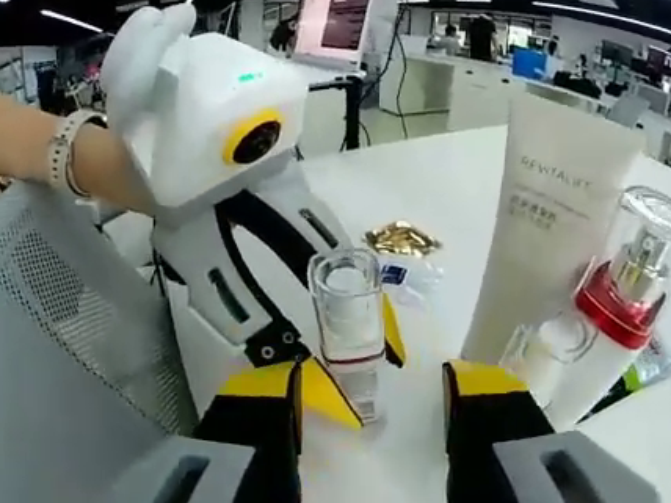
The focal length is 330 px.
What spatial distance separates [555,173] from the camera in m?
0.10

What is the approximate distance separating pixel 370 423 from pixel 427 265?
170 mm

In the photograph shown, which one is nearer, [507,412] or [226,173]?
[507,412]

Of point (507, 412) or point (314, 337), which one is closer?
point (507, 412)

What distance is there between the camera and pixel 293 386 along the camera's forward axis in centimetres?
9.8

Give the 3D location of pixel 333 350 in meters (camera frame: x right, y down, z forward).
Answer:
(-0.002, 0.041, 0.133)

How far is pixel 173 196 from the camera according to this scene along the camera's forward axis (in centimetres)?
11.6

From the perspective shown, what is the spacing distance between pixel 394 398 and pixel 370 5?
61.5cm

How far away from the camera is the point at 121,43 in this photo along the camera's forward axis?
0.264ft

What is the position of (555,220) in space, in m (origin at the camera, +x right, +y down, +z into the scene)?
(0.087, -0.011, 0.110)

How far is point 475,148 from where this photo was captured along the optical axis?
59.8 centimetres

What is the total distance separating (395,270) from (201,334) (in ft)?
0.60

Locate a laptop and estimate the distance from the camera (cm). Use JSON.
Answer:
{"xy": [345, 11], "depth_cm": 54.2}

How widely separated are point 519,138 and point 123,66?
15.5cm

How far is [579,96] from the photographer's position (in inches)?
65.60

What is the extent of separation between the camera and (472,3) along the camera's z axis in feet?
12.47

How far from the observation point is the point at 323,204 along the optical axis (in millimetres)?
183
